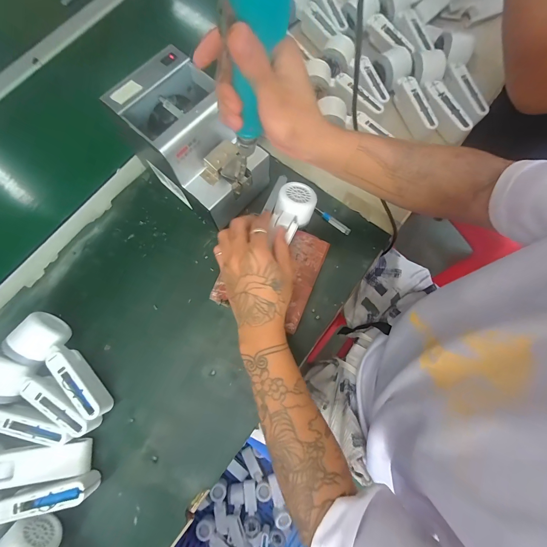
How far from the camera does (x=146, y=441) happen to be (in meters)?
0.38

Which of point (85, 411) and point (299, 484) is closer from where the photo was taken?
point (299, 484)

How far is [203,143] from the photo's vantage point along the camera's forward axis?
37.9 centimetres

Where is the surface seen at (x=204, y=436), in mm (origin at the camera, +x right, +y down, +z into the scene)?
(-96, 226, 379)

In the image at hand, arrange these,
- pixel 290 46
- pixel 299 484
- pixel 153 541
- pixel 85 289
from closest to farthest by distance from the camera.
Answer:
pixel 290 46 < pixel 299 484 < pixel 153 541 < pixel 85 289

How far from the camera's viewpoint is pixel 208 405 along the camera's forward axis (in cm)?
39.2

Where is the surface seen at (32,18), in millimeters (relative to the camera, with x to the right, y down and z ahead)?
(-697, -739, 793)

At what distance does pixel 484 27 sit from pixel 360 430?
812mm

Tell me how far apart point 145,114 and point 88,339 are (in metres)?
0.33

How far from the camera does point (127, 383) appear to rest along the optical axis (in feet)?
1.30

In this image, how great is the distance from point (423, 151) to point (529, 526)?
337 mm

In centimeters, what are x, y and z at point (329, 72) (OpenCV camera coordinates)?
(10.0, -35.5, 48.4)

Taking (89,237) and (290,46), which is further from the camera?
(89,237)

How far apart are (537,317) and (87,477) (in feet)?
1.73

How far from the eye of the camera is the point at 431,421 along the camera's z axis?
277 millimetres

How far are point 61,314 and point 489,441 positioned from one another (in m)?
0.53

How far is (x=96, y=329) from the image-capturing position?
410mm

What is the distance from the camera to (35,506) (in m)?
0.32

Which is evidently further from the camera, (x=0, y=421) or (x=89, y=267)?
(x=89, y=267)

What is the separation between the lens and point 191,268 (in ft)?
1.44

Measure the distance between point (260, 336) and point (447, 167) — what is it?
0.29 metres

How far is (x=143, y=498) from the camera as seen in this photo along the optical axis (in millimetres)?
362

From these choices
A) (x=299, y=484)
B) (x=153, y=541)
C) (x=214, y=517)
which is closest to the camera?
(x=299, y=484)
